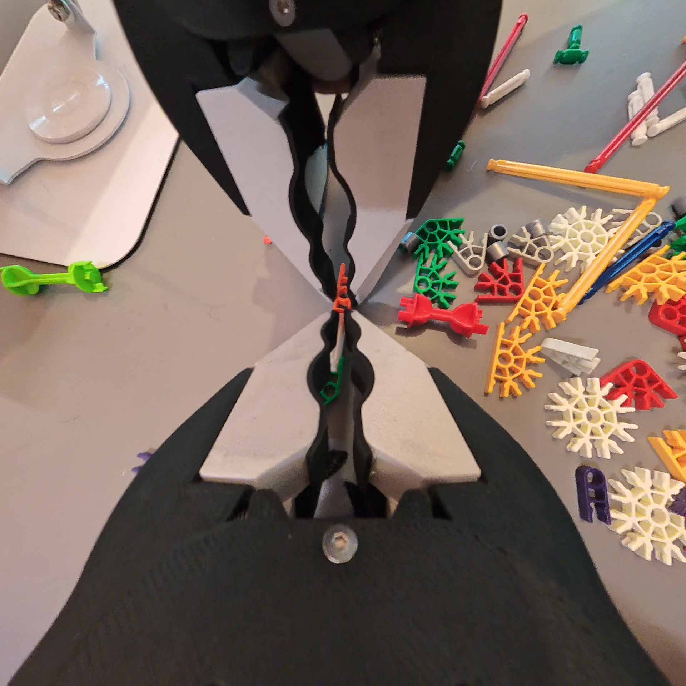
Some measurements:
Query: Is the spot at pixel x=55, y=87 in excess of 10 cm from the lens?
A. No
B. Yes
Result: B
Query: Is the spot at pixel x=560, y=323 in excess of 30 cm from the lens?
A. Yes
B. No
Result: B
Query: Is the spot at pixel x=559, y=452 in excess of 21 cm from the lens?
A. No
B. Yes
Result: A
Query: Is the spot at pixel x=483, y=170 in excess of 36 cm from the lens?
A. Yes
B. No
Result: B
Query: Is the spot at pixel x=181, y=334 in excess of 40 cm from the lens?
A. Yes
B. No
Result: B
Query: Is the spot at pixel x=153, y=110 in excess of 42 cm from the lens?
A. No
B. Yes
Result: A
